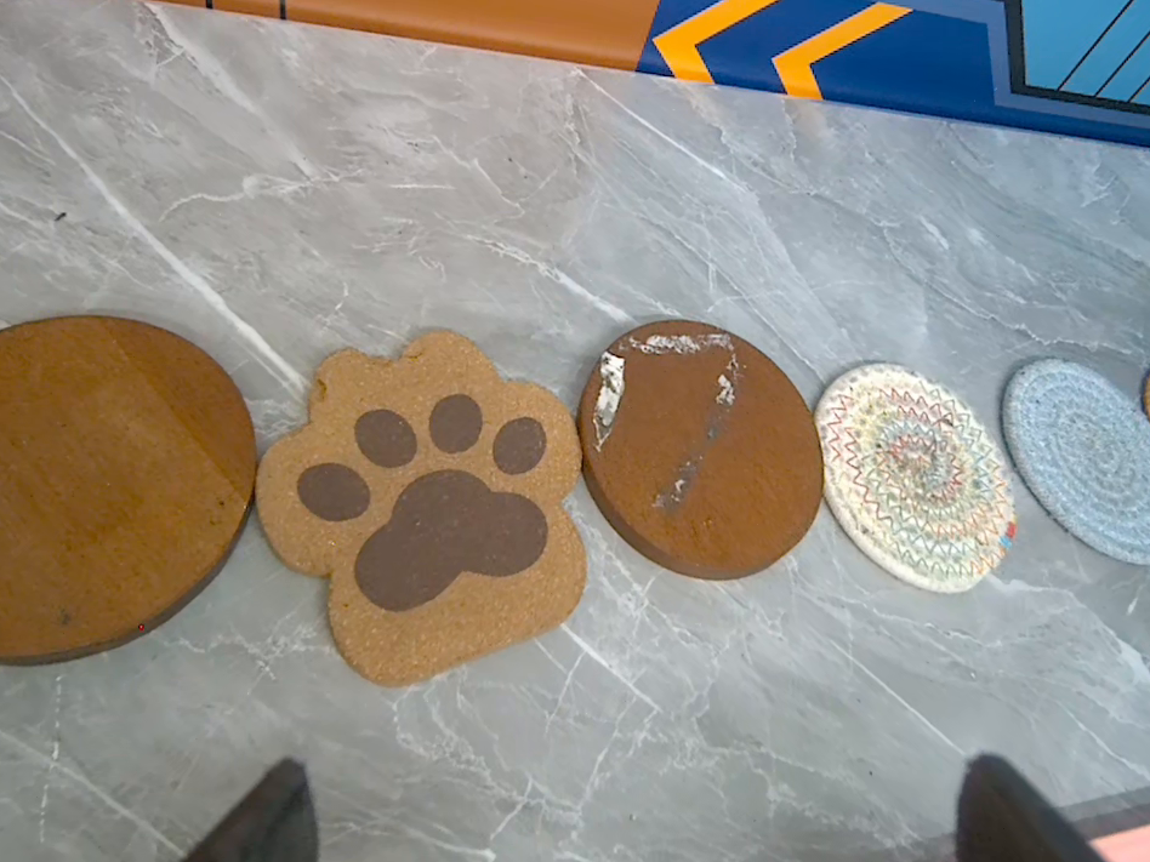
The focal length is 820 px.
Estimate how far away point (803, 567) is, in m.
0.338
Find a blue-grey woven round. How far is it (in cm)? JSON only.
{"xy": [1097, 461], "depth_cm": 41.8}
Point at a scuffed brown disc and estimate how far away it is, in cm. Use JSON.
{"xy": [696, 449], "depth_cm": 33.8}
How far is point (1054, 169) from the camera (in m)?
0.570
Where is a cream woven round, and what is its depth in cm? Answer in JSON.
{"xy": [915, 475], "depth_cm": 37.4}
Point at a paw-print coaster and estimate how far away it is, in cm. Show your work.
Position in the image: (426, 506)
Edges: (371, 356), (486, 653)
Apparent size = sqrt((486 - 371)^2 + (653 - 356)^2) = 318 px
Actual size ≈ 11.4 cm
Depth = focal length * actual size / apparent size = 820 * 11.4 / 318 = 29.4 cm
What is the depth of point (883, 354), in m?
0.418
